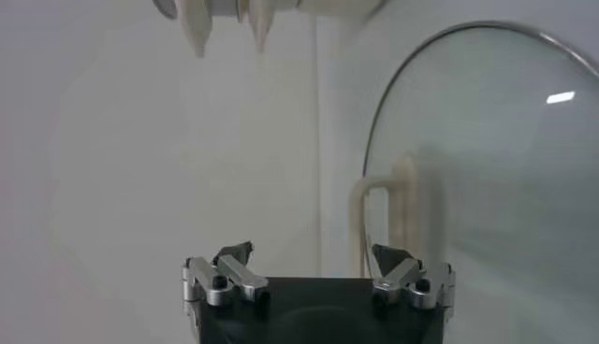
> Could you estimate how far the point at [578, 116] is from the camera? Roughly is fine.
Depth: 6 in.
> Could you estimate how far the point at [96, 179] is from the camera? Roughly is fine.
Depth: 23 in.
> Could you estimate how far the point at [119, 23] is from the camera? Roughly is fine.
Depth: 23 in.
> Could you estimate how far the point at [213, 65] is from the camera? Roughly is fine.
Depth: 24 in.
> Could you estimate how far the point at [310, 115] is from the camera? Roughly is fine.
Depth: 25 in.
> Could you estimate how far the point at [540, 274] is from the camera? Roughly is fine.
Depth: 7 in.
